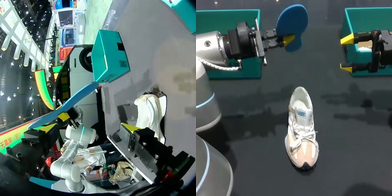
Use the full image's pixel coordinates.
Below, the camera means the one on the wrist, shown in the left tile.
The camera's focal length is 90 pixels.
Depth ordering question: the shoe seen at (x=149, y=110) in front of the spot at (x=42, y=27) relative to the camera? Yep
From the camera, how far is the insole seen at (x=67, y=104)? 0.22m
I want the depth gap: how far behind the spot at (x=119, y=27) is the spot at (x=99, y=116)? 2.41m
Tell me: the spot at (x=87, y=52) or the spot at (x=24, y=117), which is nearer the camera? The spot at (x=87, y=52)
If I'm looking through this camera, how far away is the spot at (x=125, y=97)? 0.55m
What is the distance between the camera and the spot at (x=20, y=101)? 4.35m
